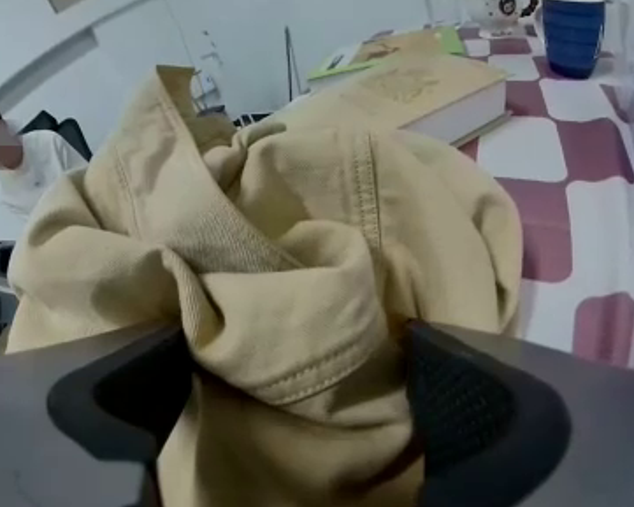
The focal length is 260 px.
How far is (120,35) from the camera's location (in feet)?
4.14

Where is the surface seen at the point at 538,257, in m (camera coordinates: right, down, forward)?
(0.134, 0.008, 0.140)

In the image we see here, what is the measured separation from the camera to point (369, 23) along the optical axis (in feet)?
3.48

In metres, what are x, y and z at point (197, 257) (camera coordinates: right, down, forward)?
(-0.042, 0.002, 0.089)

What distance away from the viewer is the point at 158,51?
154.5cm

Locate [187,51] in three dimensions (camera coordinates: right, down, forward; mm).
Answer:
(-1139, -1729, 1717)

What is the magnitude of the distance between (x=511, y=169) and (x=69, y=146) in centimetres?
148.4

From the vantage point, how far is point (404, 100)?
0.20m

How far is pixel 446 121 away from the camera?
0.18 metres

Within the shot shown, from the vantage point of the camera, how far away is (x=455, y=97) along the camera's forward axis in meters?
0.18

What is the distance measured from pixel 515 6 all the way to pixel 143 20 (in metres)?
2.47

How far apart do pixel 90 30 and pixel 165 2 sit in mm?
691

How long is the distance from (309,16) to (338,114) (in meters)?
1.54

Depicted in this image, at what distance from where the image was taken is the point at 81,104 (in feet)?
4.33

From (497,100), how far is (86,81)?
2.41m

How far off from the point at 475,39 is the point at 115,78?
92.14 inches

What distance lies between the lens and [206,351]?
0.07 metres

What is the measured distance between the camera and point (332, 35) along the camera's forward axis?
3.969 feet
